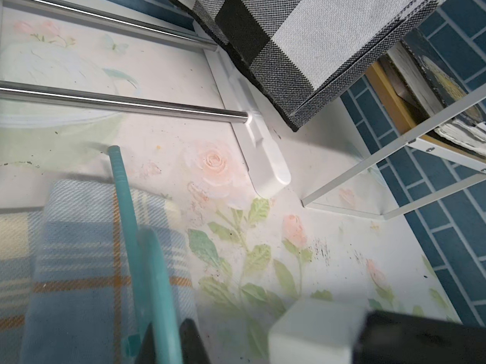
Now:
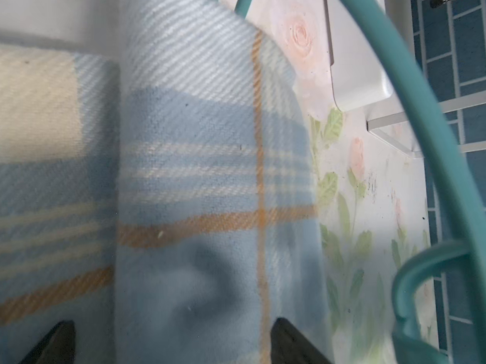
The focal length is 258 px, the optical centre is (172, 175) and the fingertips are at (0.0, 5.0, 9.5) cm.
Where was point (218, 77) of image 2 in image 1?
[89, 211]
